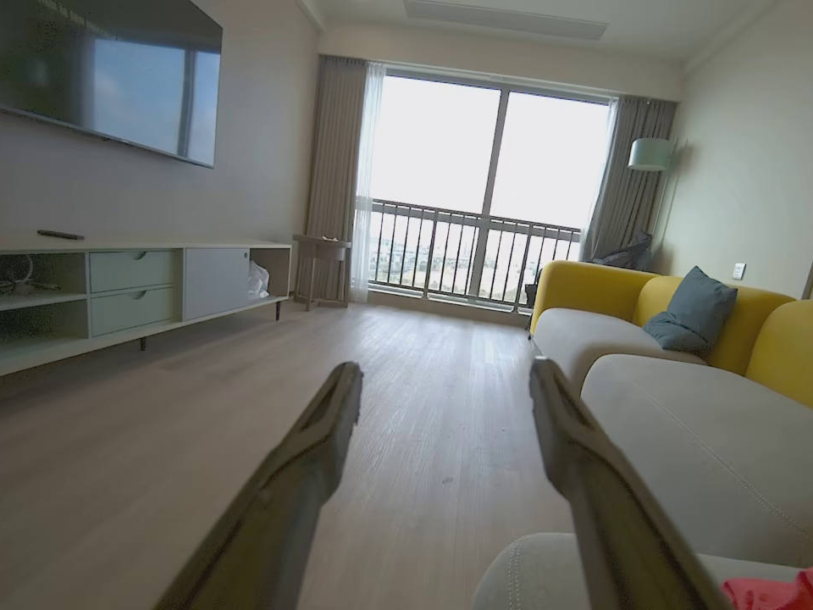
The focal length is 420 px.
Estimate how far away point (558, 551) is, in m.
0.47
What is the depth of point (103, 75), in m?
1.54
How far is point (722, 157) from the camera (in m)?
2.58
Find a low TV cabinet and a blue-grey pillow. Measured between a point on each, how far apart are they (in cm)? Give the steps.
Low TV cabinet: pixel (96, 287), depth ≈ 136.6 cm
Blue-grey pillow: pixel (693, 318), depth ≈ 171.8 cm
Gap across the image ≈ 217.1 cm
Depth gap = 171.8 - 136.6 = 35.2 cm
Straight-line distance = √(gap across the image² + depth gap²) = √(217.1² + 35.2²) = 219.9 cm
